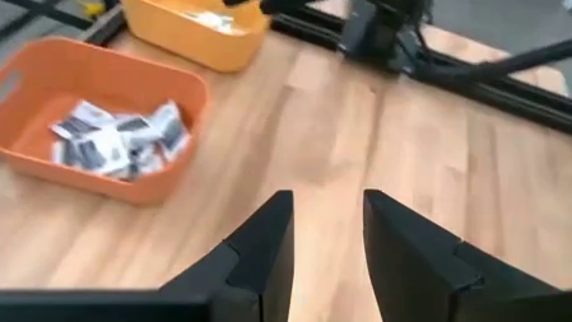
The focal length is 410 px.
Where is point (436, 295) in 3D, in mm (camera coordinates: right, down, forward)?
(24, 21, 65)

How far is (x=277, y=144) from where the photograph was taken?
520 millimetres

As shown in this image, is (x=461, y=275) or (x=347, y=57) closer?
(x=461, y=275)

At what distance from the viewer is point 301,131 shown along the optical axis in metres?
0.541

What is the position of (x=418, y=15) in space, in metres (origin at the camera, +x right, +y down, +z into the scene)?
(0.193, -0.211, 0.584)

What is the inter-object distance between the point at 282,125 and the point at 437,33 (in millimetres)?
408

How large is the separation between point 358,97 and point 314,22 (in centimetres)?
17.0

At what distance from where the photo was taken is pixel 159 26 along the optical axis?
0.550m

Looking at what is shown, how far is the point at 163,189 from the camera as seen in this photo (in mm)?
413

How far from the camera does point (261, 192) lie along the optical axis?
1.549 feet

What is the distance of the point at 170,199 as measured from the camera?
444 millimetres

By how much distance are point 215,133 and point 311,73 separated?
192 millimetres

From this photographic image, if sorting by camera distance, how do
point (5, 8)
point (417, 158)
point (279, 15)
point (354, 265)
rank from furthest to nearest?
point (5, 8)
point (279, 15)
point (417, 158)
point (354, 265)

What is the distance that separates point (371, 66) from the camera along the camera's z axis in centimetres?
65.8

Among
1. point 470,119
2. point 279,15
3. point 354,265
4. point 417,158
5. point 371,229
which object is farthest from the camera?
point 279,15

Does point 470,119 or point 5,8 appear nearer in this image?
point 470,119

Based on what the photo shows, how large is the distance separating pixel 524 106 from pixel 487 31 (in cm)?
221.8

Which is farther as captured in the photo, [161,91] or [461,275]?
[161,91]

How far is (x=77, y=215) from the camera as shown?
41.3cm

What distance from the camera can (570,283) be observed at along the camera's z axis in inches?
18.81

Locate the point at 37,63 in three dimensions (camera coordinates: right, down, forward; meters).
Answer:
(-0.270, -0.107, 0.445)

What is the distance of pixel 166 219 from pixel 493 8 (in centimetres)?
300.8

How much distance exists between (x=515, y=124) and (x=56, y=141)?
2.109ft
